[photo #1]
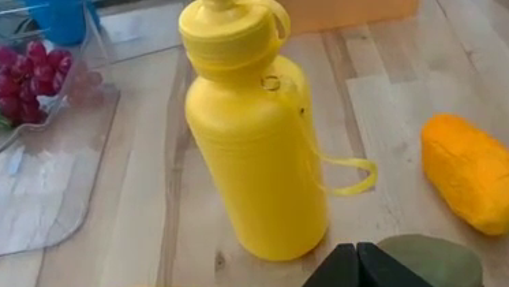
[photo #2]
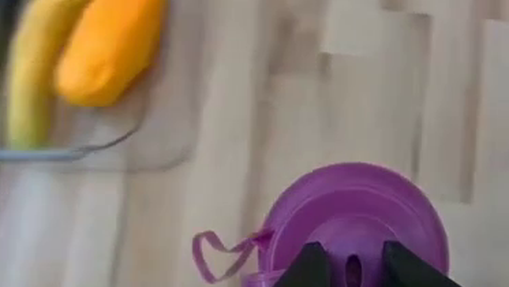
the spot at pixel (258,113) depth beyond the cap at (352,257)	0.265 metres
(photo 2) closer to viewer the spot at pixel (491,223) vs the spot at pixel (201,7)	the spot at pixel (491,223)
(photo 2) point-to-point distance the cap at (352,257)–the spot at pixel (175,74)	0.312 metres
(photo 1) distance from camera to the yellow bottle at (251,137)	0.236 metres
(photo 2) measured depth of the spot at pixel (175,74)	0.389 metres
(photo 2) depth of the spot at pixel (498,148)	0.321 metres
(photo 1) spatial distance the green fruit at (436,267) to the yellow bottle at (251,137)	0.130 metres
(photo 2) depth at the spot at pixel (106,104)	0.366 metres
